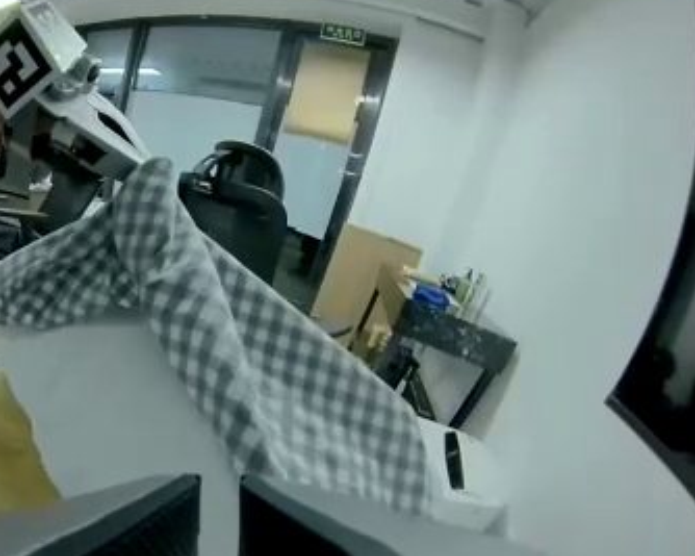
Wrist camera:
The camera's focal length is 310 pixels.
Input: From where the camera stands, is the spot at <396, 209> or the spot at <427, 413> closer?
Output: The spot at <427, 413>.
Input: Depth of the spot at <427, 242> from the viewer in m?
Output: 2.49m.
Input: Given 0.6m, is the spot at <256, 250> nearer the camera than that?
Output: No.
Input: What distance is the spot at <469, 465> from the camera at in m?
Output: 0.94m.
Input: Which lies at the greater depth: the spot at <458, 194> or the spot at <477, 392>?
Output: The spot at <458, 194>.
